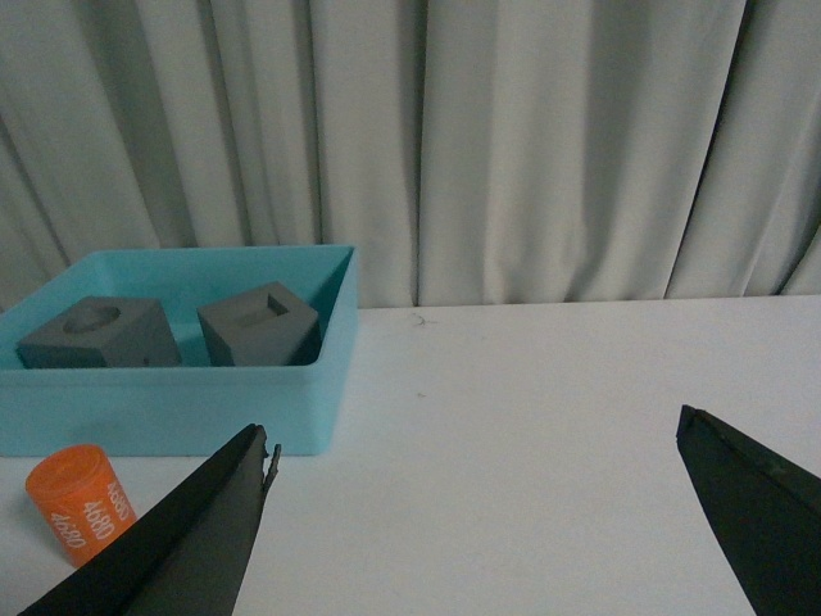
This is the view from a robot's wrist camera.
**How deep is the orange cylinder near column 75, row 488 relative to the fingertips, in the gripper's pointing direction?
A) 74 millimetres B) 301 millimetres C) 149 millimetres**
C

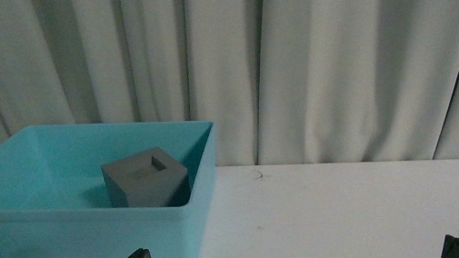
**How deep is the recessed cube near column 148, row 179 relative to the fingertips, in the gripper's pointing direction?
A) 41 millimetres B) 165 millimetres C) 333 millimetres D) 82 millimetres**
C

